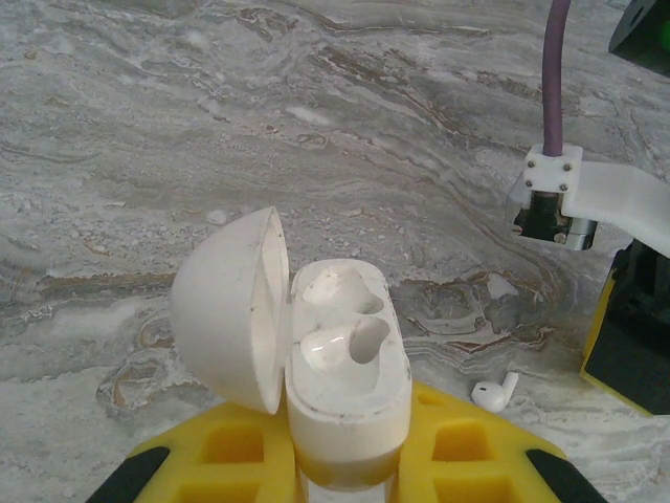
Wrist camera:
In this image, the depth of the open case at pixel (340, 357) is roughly 7.1 cm.
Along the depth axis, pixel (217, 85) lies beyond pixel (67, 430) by 13.1 cm.
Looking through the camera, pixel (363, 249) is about 25.0 cm away.
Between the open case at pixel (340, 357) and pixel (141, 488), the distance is 3.4 cm.
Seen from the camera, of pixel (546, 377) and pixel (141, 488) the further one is pixel (546, 377).
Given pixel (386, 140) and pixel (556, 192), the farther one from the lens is pixel (386, 140).
